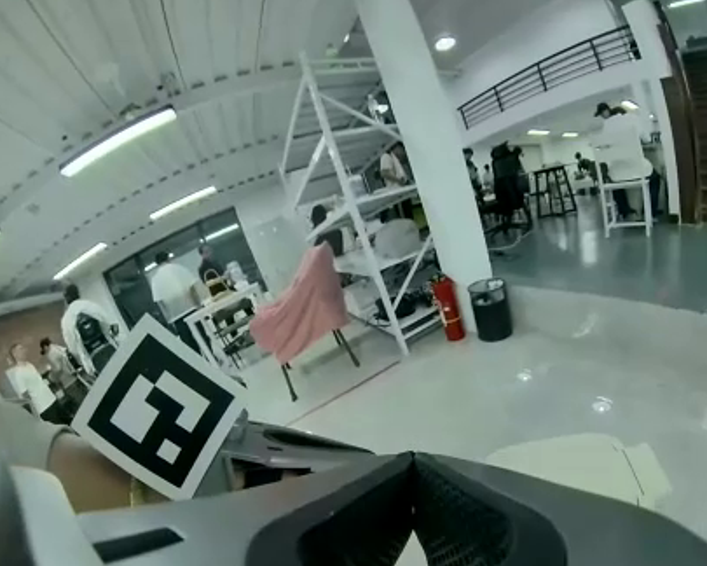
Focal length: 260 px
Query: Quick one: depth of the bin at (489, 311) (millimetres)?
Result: Approximately 1343 millimetres.
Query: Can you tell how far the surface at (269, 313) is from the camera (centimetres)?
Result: Approximately 163.0 centimetres.
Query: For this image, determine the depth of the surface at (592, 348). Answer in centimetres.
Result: Approximately 89.5 centimetres.
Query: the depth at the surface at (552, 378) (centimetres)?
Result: Approximately 87.9 centimetres.
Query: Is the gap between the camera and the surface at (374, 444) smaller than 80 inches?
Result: Yes.
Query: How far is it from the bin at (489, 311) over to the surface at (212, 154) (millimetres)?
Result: Approximately 4408 millimetres.
